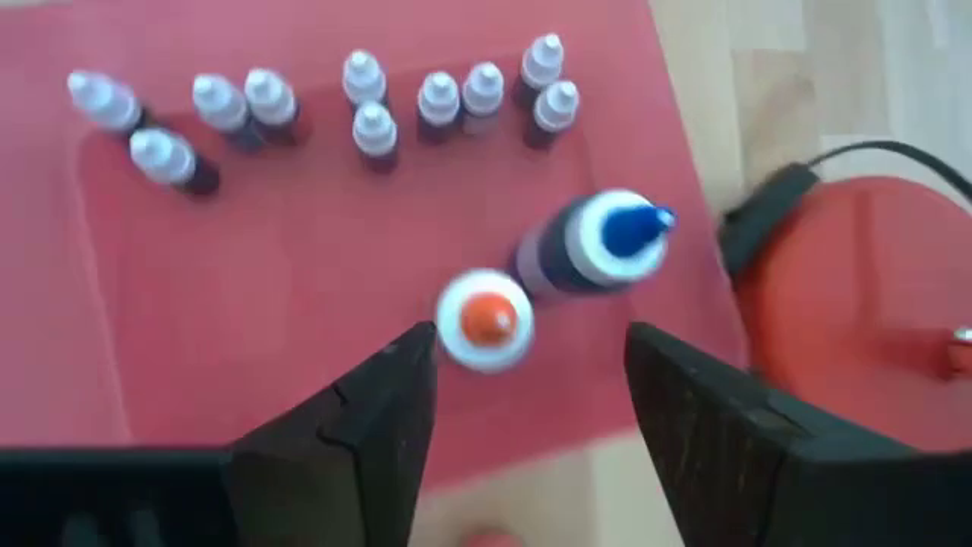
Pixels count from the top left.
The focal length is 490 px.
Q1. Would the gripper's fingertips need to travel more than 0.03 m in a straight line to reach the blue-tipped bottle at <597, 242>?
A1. Yes.

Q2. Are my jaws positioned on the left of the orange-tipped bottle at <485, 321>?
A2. No.

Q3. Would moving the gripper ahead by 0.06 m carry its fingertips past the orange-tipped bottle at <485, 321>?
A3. Yes.

